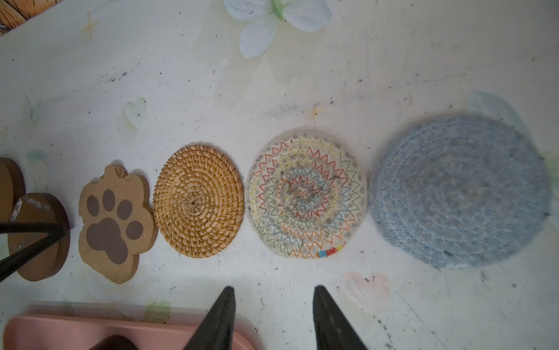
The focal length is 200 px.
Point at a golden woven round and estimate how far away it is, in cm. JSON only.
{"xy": [198, 197], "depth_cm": 19.9}
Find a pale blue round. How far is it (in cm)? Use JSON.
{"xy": [461, 188], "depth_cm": 14.0}
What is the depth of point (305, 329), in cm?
17.3
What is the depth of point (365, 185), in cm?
15.7
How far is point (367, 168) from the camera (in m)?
0.160
